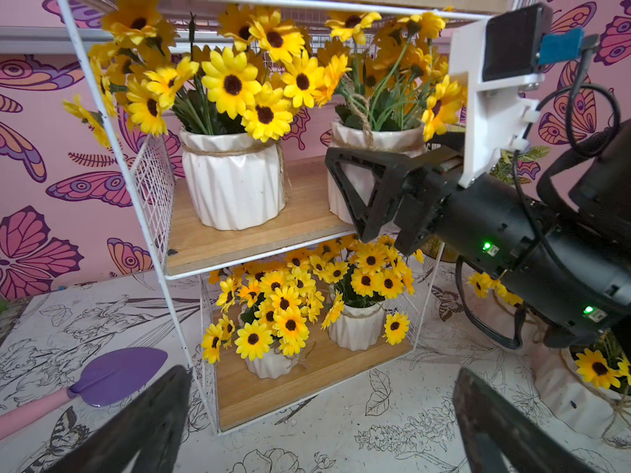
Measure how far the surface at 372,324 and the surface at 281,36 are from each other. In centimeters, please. around 34.5 cm
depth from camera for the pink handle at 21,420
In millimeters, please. around 345 mm
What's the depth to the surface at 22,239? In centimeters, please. around 51.4 cm
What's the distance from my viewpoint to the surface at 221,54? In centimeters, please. around 17.2 cm
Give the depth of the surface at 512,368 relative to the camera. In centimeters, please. around 40.2 cm
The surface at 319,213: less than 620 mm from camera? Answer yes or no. yes
